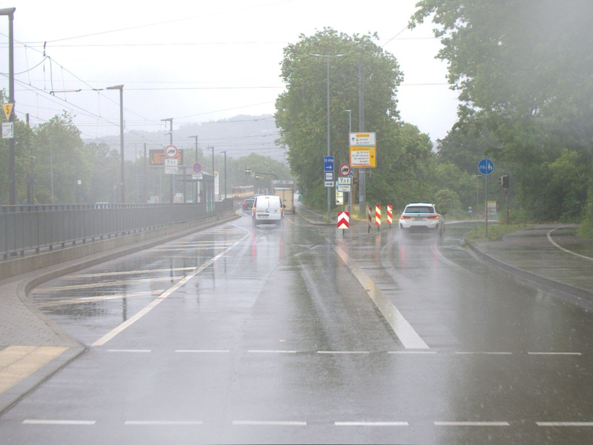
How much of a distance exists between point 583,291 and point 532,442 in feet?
40.7

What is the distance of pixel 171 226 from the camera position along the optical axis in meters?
47.9

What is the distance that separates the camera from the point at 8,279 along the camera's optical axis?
21.2 m

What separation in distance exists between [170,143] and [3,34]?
149 ft

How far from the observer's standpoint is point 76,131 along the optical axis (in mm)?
10821

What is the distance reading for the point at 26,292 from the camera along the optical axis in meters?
18.9

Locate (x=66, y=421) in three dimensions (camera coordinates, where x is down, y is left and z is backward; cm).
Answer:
(135, 157, -873)

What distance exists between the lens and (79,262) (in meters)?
26.8

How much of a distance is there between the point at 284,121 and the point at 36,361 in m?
45.5

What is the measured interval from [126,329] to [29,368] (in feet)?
12.3

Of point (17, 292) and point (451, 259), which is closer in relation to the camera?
point (17, 292)

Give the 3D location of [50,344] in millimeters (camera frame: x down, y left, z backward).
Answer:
(1215, 2461, -12753)

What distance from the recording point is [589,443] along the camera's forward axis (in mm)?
8108

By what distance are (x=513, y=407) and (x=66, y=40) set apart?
4.68 metres

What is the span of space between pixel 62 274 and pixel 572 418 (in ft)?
52.6

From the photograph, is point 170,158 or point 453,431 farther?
point 170,158

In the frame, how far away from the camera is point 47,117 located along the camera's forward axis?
10.7m

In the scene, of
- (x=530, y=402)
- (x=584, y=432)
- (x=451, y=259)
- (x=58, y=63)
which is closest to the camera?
(x=584, y=432)

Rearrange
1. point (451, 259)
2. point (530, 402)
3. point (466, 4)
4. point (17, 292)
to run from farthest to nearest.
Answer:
point (451, 259) → point (466, 4) → point (17, 292) → point (530, 402)

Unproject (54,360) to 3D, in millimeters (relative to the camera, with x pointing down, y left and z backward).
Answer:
(1248, 2203, -11563)

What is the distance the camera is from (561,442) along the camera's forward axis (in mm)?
8101

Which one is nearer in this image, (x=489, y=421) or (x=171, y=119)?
(x=489, y=421)

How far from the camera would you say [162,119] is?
55659 mm
